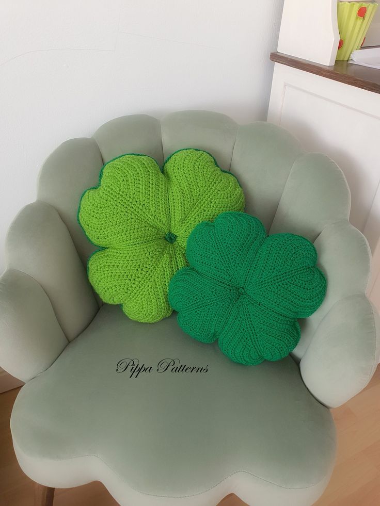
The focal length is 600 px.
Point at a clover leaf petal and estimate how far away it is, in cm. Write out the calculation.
Pixel: (287, 276)
Edge pixels: (271, 235), (302, 317)
Span in pixels = √((302 − 271)² + (317 − 235)²) = 88 px
Physical span ≈ 16.5 cm
Depth = focal length × physical span / span in pixels = 600 × 16.5 / 88 = 112.5 cm
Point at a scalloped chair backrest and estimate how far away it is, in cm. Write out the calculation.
Pixel: (257, 173)
Edge pixels: (46, 160), (348, 214)
Span in pixels = √((348 − 46)² + (214 − 160)²) = 307 px
Physical span ≈ 65.0 cm
Depth = focal length × physical span / span in pixels = 600 × 65.0 / 307 = 127.0 cm
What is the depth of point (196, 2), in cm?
131.6
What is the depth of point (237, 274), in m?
1.146
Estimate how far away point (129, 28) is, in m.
1.286
